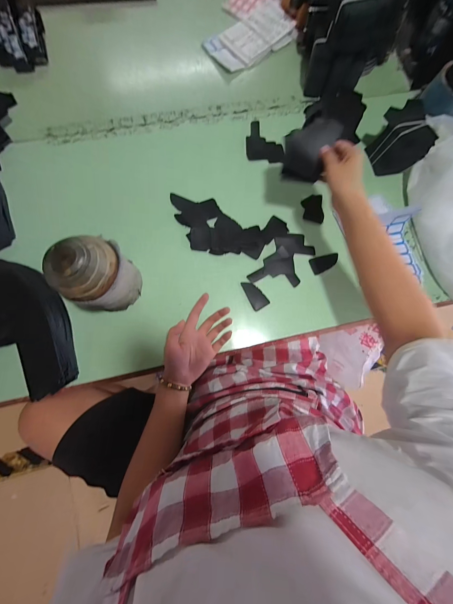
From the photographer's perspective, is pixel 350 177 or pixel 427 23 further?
pixel 427 23

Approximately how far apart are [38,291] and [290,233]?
1.574 ft

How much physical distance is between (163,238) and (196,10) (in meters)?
0.609

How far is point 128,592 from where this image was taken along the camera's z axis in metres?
0.201

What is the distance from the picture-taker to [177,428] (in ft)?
1.428

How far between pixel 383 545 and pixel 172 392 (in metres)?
0.337

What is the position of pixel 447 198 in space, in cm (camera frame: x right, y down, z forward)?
(43.2, -20.1, 47.9)

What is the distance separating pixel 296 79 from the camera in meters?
0.608

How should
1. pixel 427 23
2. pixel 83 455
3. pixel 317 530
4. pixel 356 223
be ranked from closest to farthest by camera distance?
pixel 317 530 → pixel 356 223 → pixel 83 455 → pixel 427 23

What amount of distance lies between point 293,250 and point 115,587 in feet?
1.703

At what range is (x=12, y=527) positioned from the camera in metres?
1.034

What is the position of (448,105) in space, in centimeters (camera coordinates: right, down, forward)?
(46.0, -40.6, 50.6)

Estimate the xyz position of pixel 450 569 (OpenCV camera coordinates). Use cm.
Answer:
(13.0, 15.6, 14.5)

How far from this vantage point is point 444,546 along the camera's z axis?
151 millimetres

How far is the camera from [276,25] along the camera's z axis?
60.6 centimetres

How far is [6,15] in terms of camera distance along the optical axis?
52.2 centimetres

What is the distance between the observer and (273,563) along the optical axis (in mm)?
175

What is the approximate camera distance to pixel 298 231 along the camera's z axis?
21.18 inches

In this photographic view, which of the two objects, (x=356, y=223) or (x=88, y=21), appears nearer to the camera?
(x=356, y=223)

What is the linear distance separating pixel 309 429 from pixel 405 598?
11.5 cm

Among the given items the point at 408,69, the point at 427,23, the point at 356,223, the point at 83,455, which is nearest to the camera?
the point at 356,223

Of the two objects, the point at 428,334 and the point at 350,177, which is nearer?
the point at 428,334

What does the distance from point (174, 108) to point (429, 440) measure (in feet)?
2.407
